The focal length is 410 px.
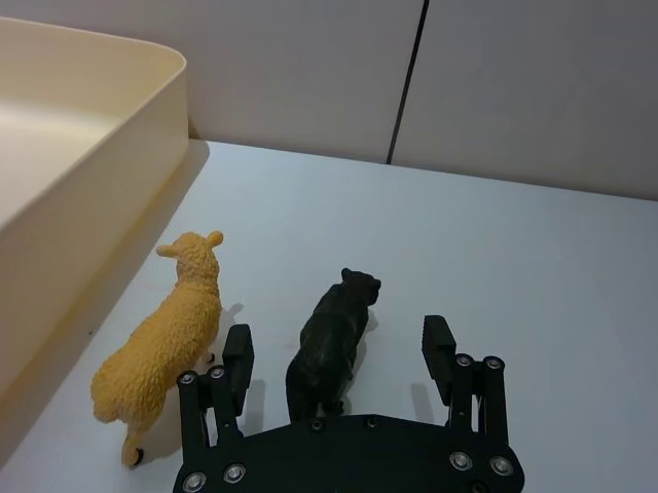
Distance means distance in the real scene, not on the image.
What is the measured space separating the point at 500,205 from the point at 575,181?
3.47 inches

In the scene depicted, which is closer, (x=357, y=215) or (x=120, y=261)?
(x=120, y=261)

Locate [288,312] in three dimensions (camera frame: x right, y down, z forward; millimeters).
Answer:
(-25, 41, 250)

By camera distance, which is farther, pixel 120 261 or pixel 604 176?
pixel 604 176

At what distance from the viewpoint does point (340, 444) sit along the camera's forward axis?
0.109 m

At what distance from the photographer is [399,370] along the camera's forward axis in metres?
0.230

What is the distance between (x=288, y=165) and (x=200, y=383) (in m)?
0.242

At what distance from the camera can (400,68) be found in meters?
0.323

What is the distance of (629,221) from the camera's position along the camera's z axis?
0.348 m

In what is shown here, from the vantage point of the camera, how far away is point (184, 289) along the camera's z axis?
0.190 meters

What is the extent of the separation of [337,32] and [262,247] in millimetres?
175

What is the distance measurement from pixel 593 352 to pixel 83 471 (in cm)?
28.3

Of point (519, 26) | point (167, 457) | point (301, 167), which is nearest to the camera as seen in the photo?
point (167, 457)

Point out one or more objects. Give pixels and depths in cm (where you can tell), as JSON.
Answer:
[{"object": "central storage box", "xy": [82, 205], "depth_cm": 20.0}, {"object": "yellow toy", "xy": [169, 349], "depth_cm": 17.0}, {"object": "black toy", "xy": [326, 357]}, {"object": "table", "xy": [536, 235], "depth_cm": 32.7}]

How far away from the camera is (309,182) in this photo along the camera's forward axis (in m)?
0.345

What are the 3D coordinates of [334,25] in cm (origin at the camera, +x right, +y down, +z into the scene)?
(0.5, -16.9, 30.6)

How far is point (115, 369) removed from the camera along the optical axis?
0.160m

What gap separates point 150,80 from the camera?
334 mm
